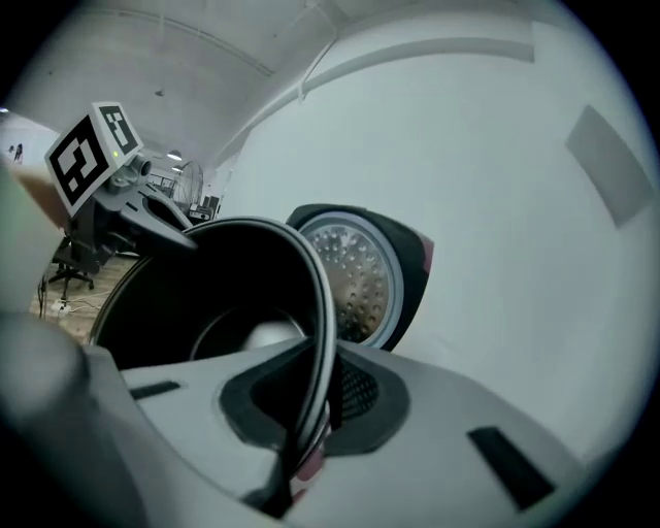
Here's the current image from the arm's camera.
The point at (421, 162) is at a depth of 0.32 meters.
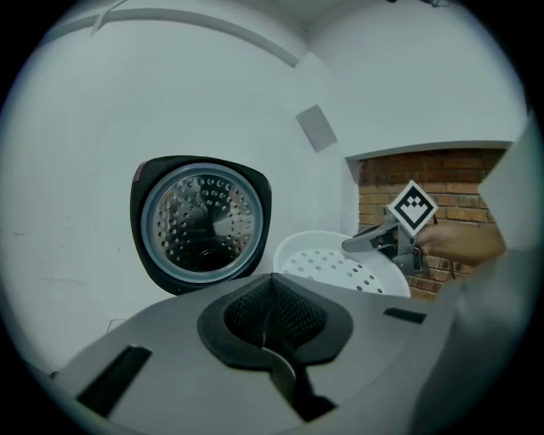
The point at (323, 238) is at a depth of 0.26 meters.
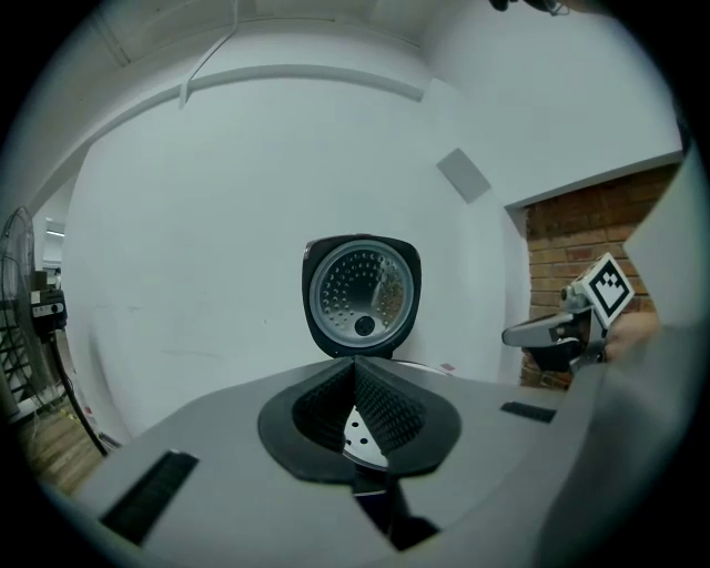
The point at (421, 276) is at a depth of 0.36 meters.
